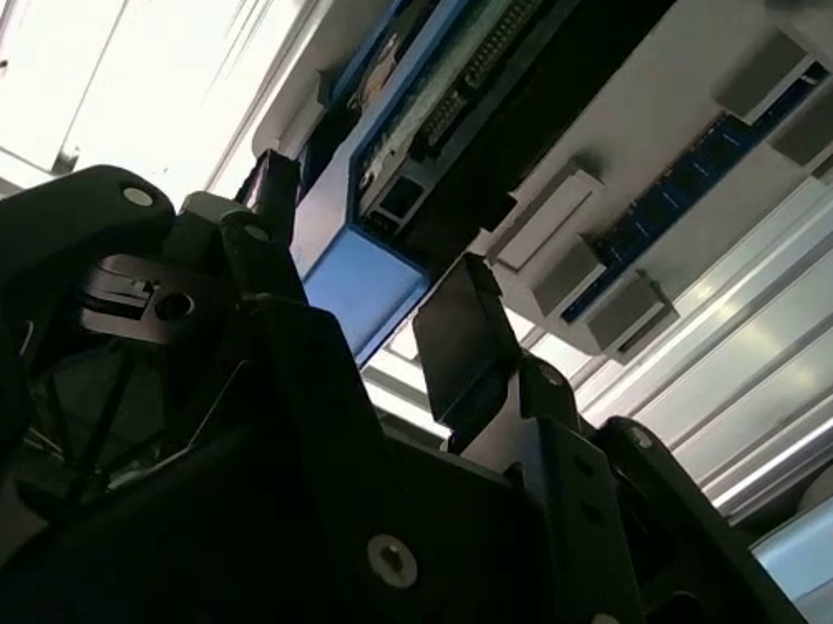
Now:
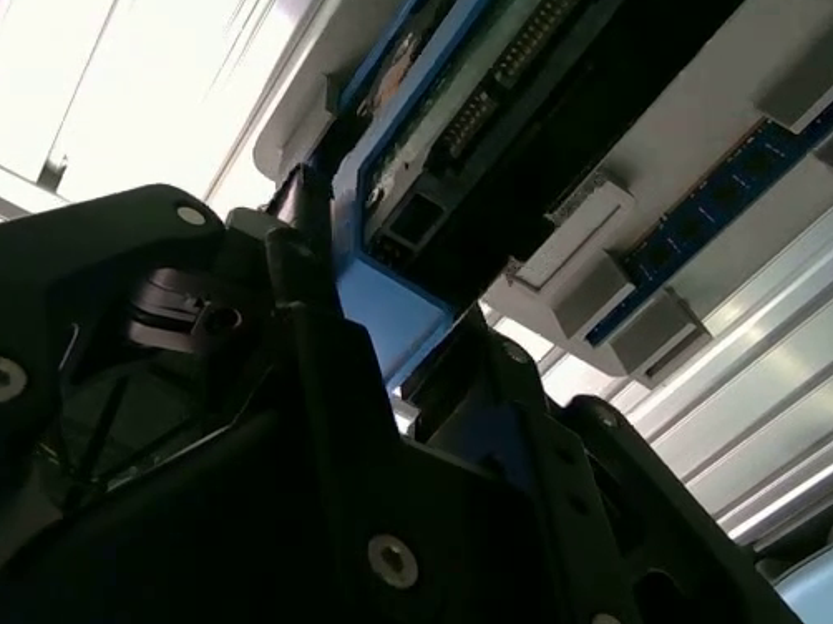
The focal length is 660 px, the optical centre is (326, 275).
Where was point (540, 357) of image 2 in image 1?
[522, 337]
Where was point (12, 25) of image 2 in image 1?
[30, 26]
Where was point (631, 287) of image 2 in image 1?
[602, 268]
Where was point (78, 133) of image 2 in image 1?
[90, 125]
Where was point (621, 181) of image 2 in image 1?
[593, 170]
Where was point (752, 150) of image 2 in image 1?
[712, 140]
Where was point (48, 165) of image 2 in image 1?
[61, 155]
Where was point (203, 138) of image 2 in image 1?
[205, 130]
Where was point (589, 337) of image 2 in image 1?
[564, 315]
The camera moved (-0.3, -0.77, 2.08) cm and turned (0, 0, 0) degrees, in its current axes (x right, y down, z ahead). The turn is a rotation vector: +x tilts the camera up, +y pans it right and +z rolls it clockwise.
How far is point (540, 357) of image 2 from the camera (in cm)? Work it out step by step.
In image 1: (522, 337)
Lens distortion: small
With the camera's turn undone = (522, 337) rotated by (0, 0, 0) degrees = (522, 337)
Parallax in y = 337 - 357 = -20 px
Pixels from centre = 337 - 275 = 62 px
Depth = (focal length * move down - pixels from centre * move ahead) / parallax = (660 * (-0.77) - 62 * 2.08) / (-20) = (-508.2 - 128.96) / (-20) = -637.16 / (-20) = 31.9 cm
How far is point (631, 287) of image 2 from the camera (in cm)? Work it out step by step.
In image 1: (602, 268)
Lens distortion: small
With the camera's turn undone = (602, 268) rotated by (0, 0, 0) degrees = (602, 268)
Parallax in x = 602 - 631 = -29 px
Pixels from centre = 602 - 326 = 276 px
Depth = (focal length * move right - pixels from centre * move ahead) / parallax = (660 * (-0.3) - 276 * 2.08) / (-29) = (-198 - 574.08) / (-29) = -772.08 / (-29) = 26.6 cm
